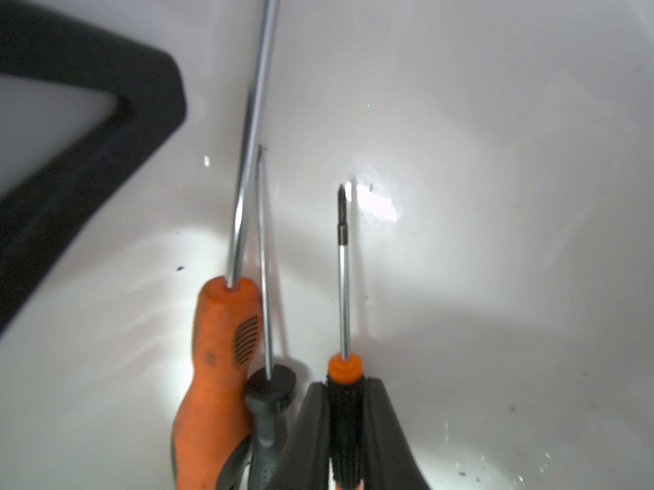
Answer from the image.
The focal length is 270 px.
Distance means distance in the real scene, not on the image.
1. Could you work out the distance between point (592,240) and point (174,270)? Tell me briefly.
Point (174,270) lies at a distance from point (592,240) of about 124mm.
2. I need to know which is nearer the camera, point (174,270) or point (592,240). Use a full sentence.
Out of point (174,270) and point (592,240), closest to the camera is point (592,240).
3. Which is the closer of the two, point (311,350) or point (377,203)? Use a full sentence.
In this photo, of point (311,350) and point (377,203), the one closer to the camera is point (377,203).
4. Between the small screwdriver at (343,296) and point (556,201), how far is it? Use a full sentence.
A string stretched from point (556,201) to the small screwdriver at (343,296) would measure 65mm.
